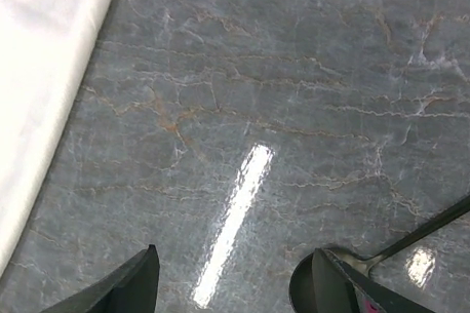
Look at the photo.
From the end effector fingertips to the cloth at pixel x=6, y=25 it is three hundred forty-four millimetres.
